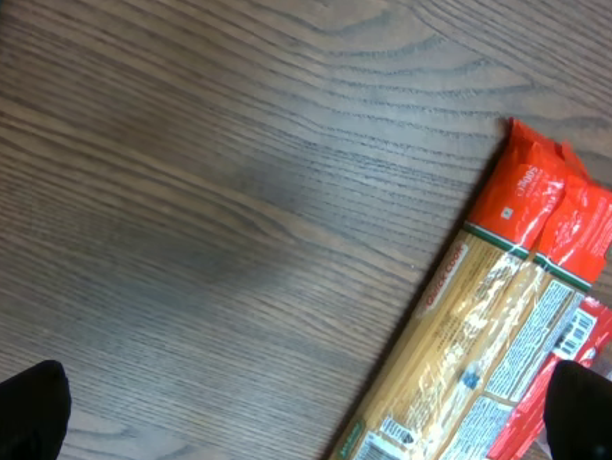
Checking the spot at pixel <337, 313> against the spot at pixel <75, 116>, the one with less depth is the spot at pixel <75, 116>.
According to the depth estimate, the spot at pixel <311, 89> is 25.0 centimetres from the camera.
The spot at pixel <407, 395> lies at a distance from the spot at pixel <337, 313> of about 6.2 centimetres.
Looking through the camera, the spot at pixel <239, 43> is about 24.0 centimetres away.
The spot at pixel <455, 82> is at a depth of 25.8 centimetres.
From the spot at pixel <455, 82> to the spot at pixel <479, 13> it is 3.9 centimetres.
